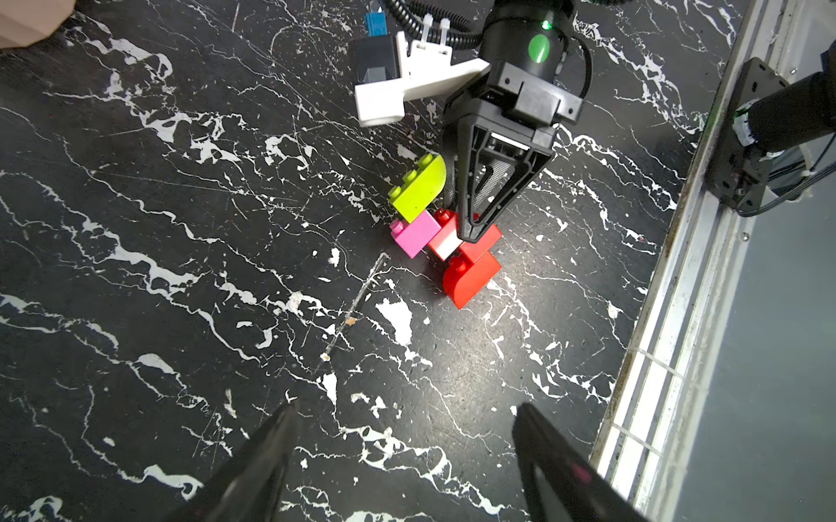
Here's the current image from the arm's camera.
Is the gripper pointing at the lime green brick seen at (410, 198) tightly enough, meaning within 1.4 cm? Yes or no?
no

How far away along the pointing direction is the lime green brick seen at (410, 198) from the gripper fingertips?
Approx. 14.6 cm.

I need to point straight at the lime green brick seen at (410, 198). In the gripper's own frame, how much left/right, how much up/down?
Right: 0.2 cm, up: 2.6 cm.

